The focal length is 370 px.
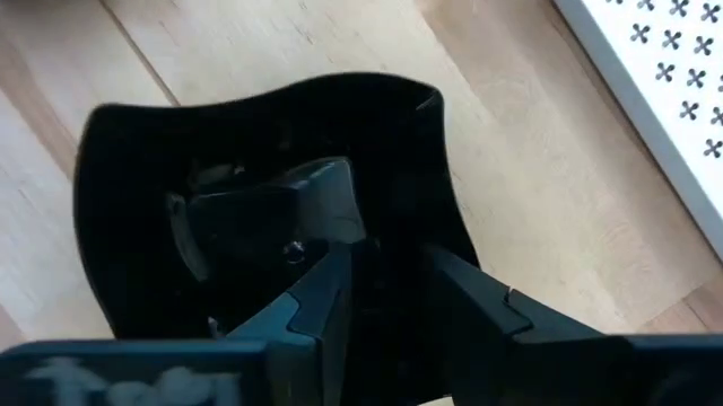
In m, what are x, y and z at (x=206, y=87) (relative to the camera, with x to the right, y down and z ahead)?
(-0.052, -0.038, 0.124)

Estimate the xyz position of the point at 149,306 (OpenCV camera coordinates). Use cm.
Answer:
(-6.8, 3.4, 11.8)

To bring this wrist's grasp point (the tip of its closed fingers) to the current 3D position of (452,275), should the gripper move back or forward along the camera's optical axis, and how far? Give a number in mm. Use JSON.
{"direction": "back", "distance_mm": 26}

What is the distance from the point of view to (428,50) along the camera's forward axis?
125 mm

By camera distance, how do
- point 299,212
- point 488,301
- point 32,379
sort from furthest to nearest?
point 299,212, point 488,301, point 32,379

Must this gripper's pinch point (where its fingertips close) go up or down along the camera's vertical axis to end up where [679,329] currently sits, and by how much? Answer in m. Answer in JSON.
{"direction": "down", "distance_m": 0.027}

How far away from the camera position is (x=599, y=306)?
0.13 metres

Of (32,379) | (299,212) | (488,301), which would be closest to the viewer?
(32,379)

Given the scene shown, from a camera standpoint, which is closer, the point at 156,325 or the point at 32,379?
the point at 32,379

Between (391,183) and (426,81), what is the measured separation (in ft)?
0.12

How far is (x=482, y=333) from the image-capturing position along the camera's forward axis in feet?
0.22

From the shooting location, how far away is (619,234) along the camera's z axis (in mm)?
128

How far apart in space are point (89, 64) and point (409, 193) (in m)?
0.12

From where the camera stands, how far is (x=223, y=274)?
0.12 metres

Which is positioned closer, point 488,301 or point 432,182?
point 488,301

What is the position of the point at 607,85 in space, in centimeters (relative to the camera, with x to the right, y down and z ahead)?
(8.6, -4.0, 12.6)

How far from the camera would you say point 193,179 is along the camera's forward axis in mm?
122

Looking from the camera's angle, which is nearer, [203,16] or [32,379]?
[32,379]

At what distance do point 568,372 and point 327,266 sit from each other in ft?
0.18

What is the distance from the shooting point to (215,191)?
4.69 inches

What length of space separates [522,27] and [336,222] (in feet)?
0.30

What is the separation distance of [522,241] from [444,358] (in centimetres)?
5.8

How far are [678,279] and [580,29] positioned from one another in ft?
0.31

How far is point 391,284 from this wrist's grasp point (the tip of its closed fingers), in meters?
0.009

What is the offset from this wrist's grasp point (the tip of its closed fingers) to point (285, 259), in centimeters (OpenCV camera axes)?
(-3.4, 0.0, 0.7)

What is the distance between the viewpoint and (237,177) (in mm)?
123

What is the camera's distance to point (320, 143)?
120mm
